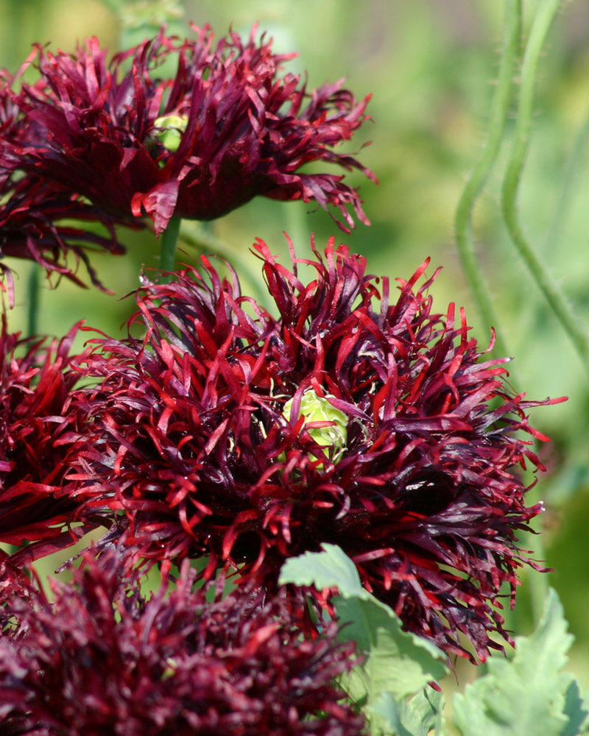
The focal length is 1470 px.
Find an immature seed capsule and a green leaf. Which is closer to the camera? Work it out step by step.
Immature seed capsule: at (322, 415), depth ≈ 31.7 cm
Green leaf: at (369, 628), depth ≈ 27.8 cm
Comparison: 27.8 < 31.7
Closer: green leaf
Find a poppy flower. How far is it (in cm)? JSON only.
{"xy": [317, 439], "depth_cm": 31.7}
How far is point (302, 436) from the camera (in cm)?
30.6
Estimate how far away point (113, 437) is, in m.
0.31
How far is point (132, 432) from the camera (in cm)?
30.7
